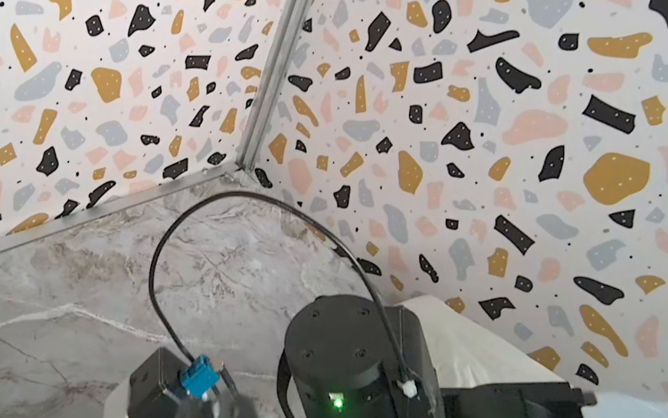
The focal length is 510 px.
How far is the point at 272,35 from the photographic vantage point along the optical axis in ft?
2.801

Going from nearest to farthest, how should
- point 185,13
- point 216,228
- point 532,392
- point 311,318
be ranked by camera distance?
point 311,318, point 532,392, point 185,13, point 216,228

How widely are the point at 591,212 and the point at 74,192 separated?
678mm

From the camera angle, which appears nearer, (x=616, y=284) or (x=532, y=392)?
(x=532, y=392)

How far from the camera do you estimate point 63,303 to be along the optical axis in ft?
1.900

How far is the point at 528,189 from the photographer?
749mm

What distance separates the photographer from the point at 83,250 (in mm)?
644

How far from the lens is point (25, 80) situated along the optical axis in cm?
52.4

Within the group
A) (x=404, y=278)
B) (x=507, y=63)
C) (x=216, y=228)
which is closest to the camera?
(x=507, y=63)

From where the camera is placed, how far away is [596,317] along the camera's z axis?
756 mm

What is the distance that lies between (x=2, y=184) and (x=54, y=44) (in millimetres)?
185

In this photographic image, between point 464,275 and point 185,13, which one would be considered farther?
point 464,275

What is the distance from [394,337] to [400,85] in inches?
23.26

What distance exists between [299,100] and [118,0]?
1.255ft

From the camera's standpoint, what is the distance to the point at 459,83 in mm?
752

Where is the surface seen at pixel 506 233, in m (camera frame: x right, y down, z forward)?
(0.222, 0.025, 0.779)

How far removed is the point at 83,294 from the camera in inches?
23.57

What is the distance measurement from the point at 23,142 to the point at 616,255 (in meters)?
0.735

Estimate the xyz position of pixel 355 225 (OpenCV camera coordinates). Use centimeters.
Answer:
(2.8, 2.2, 89.7)

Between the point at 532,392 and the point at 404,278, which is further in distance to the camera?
the point at 404,278

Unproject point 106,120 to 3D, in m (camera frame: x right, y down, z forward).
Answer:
(-0.316, -0.111, 0.660)

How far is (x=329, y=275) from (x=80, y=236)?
0.374 metres

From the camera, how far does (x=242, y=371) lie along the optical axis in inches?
24.90
